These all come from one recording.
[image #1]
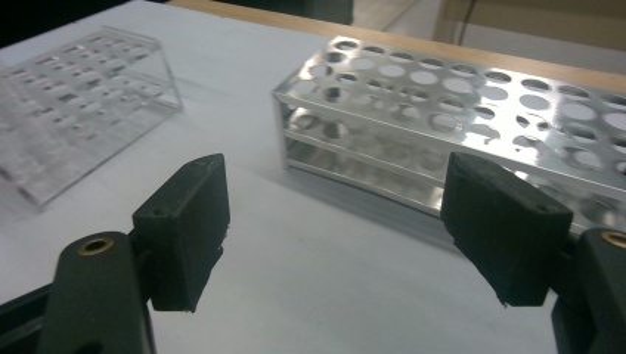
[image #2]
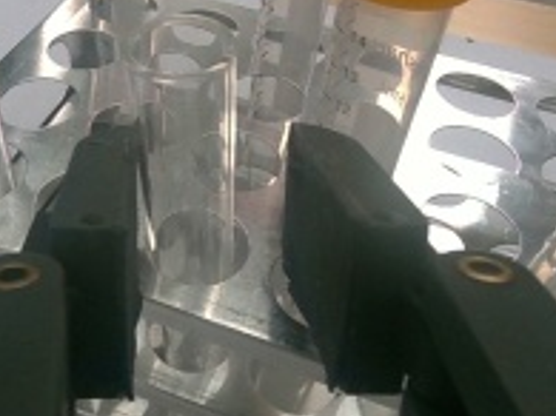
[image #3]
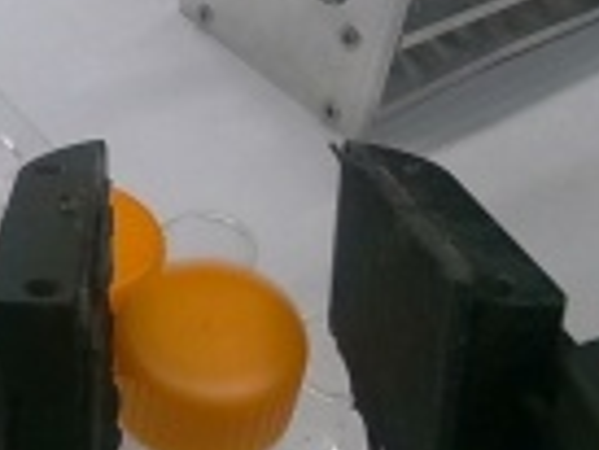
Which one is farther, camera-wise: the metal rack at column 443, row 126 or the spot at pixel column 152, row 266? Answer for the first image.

The metal rack at column 443, row 126

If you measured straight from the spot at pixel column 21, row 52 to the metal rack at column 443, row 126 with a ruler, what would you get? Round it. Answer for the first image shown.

0.56 meters

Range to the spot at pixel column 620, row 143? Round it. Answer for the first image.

0.18 meters

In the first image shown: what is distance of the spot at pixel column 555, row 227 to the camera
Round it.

0.07 meters

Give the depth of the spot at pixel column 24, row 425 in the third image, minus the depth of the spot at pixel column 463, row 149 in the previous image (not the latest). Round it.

-0.07 meters

